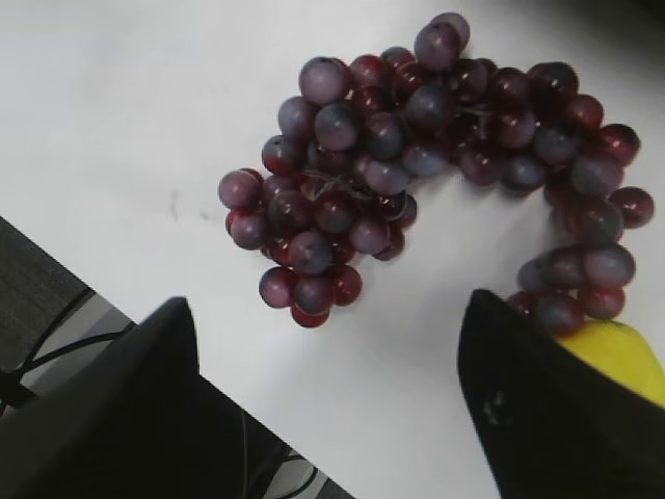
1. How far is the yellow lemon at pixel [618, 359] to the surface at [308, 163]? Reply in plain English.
Roughly 0.140 metres in a straight line.
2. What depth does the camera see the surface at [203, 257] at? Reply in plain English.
About 0.271 metres.
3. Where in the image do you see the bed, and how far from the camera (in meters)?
This image doesn't seem to have a bed in it.
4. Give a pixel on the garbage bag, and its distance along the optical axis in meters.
I can't spot any garbage bag.
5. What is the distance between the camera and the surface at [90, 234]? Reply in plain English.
About 0.284 metres.
